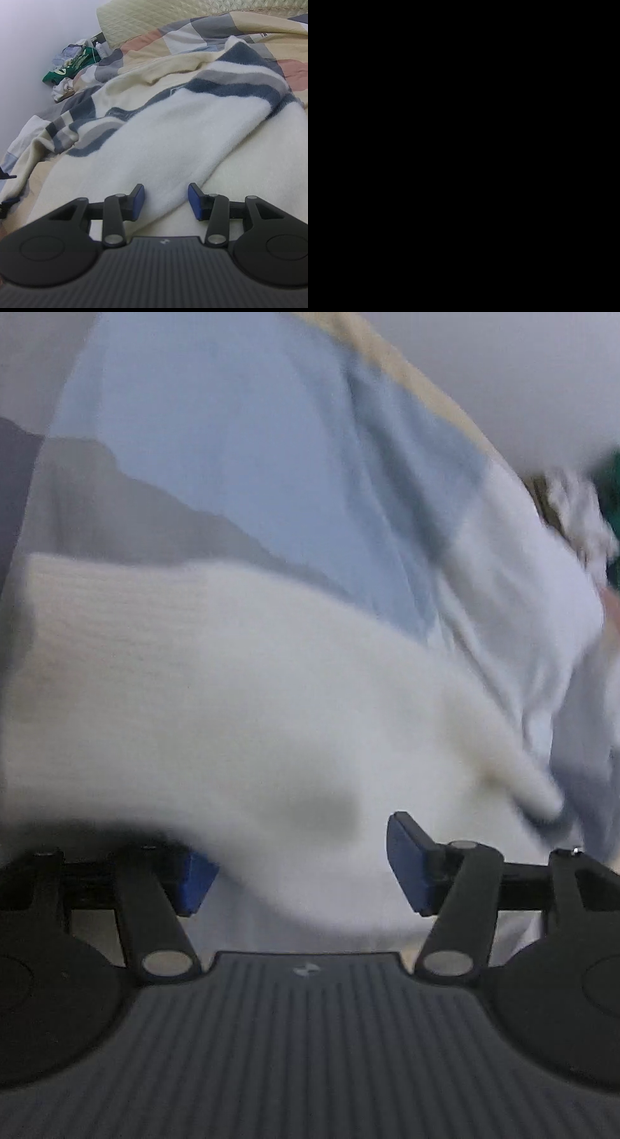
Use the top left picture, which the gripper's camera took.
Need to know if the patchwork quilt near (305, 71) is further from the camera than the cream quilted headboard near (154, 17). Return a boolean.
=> False
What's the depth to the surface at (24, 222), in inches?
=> 11.0
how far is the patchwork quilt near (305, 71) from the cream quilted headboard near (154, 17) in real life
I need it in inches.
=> 38.9
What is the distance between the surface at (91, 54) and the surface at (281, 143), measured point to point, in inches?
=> 58.0
